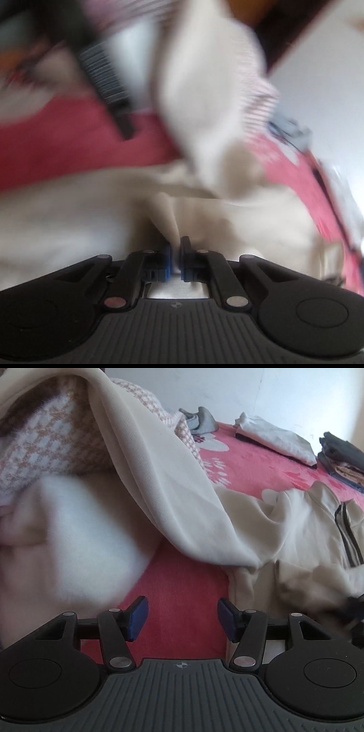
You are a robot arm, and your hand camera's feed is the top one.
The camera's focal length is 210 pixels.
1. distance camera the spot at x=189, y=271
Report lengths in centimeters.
From the lens, the spot at x=189, y=271 is about 9.0 centimeters away.
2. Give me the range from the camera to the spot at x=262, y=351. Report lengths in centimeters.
The spot at x=262, y=351 appears at a camera distance of 3.4 centimeters.
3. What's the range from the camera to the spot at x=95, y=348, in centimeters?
Measured from the camera, the spot at x=95, y=348 is 3.4 centimeters away.
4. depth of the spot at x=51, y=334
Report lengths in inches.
The distance from the camera to the spot at x=51, y=334 is 1.4 inches.
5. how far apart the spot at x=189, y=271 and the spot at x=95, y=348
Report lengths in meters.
The Euclidean distance from the spot at x=189, y=271 to the spot at x=95, y=348 measures 0.061 meters.
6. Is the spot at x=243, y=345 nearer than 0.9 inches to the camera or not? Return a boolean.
false
